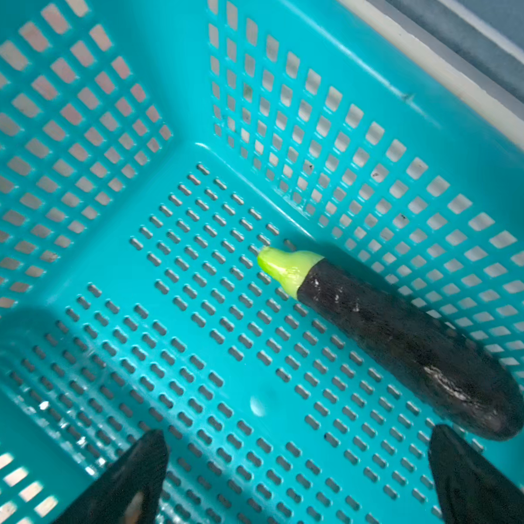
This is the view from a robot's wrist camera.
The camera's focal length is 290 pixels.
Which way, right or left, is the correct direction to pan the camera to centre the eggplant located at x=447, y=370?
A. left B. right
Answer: B
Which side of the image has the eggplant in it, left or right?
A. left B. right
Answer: B
